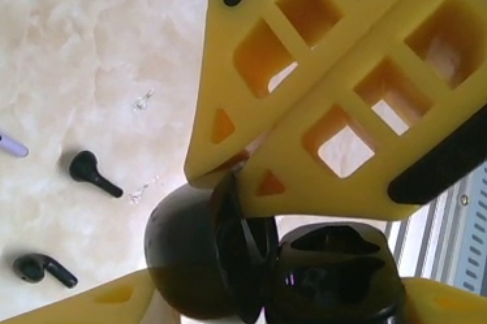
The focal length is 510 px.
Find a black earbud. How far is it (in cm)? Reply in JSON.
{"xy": [29, 266], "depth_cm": 24.2}
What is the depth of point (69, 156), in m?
0.270
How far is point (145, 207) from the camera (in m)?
0.290
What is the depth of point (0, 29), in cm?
25.7
